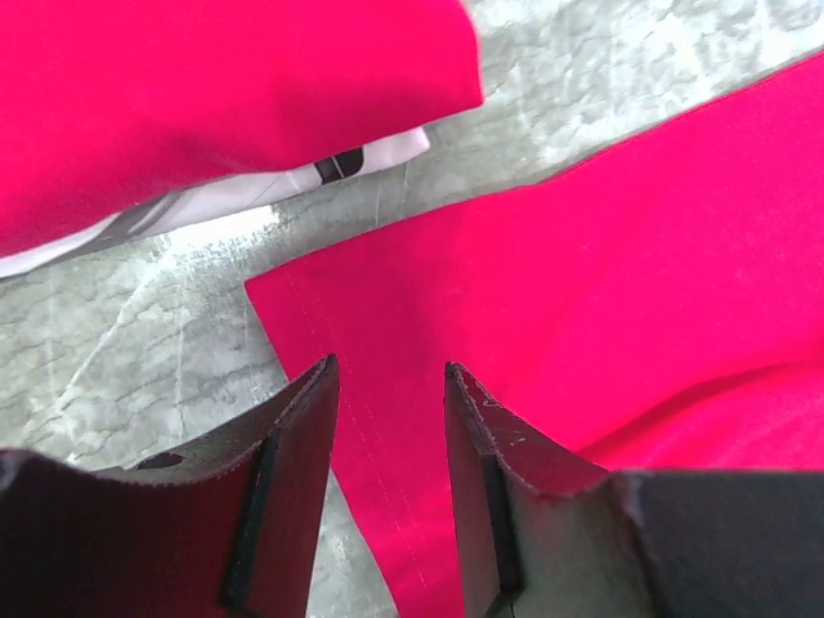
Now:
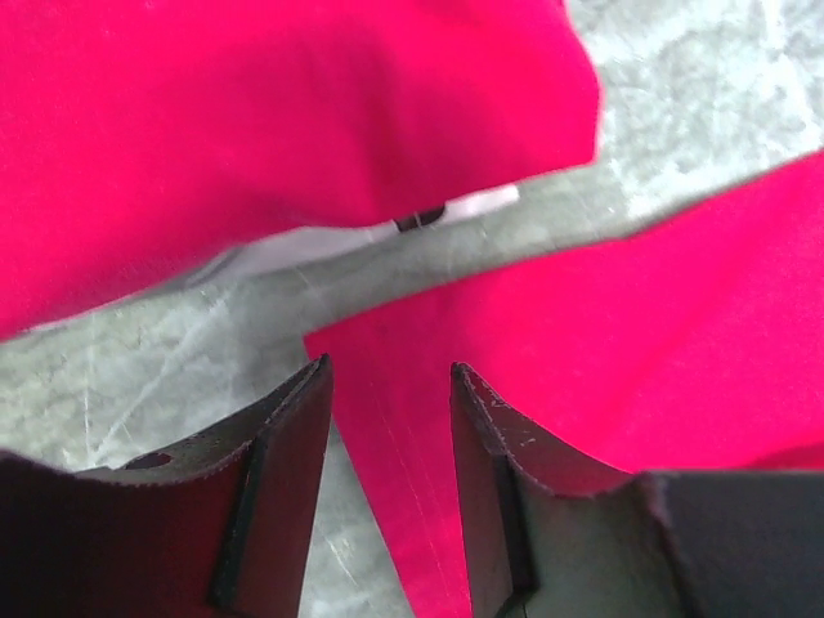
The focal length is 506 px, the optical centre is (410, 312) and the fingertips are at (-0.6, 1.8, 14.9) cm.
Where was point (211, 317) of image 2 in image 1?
[160, 268]
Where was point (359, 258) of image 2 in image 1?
[292, 209]
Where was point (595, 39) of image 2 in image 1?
[495, 5]
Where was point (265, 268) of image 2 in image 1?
[205, 217]
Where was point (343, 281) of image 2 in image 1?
[279, 230]
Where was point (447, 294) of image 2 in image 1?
[375, 239]
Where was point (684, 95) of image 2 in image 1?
[582, 52]
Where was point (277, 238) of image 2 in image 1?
[208, 184]
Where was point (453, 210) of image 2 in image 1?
[372, 160]
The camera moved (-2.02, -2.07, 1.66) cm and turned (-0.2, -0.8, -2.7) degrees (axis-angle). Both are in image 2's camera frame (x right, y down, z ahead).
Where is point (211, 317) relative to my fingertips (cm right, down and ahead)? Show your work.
Match in image 1: (160, 268)
Lens distortion: small
With the camera's turn undone = (160, 268) rotated by (0.2, 0.8, 2.7) degrees = (171, 255)
Parallax in y = 255 - 317 = -62 px
Pixels from centre = 255 - 312 = -57 px
Depth = (focal length * move down - pixels from centre * move ahead) / parallax = (506 * (-2.07) - (-57) * 1.66) / (-62) = (-1047.42 - (-94.62)) / (-62) = -952.8 / (-62) = 15.4 cm
Right of the camera = (x - centre x) * depth / focal length = (211 - 410) * 15.4 / 506 = -6.1 cm
Down from the camera = (y - centre y) * depth / focal length = (317 - 312) * 15.4 / 506 = 0.2 cm
From the fingertips = (right, down, depth) - fingertips = (-6.1, 0.2, 15.4) - (-0.6, 1.8, 14.9) = (-5.5, -1.6, 0.5) cm
Between the fingers? no
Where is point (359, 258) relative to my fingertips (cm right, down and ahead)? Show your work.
Match in image 1: (292, 209)
Lens distortion: small
With the camera's turn undone = (292, 209) rotated by (0.2, 0.8, 2.7) degrees = (304, 202)
Parallax in y = 202 - 258 = -56 px
Pixels from centre = 202 - 312 = -110 px
Depth = (focal length * move down - pixels from centre * move ahead) / parallax = (506 * (-2.07) - (-110) * 1.66) / (-56) = (-1047.42 - (-182.6)) / (-56) = -864.82 / (-56) = 15.4 cm
Right of the camera = (x - centre x) * depth / focal length = (359 - 410) * 15.4 / 506 = -1.6 cm
Down from the camera = (y - centre y) * depth / focal length = (258 - 312) * 15.4 / 506 = -1.6 cm
From the fingertips = (right, down, depth) - fingertips = (-1.6, -1.6, 15.4) - (-0.6, 1.8, 14.9) = (-1.0, -3.4, 0.5) cm
Between the fingers? no
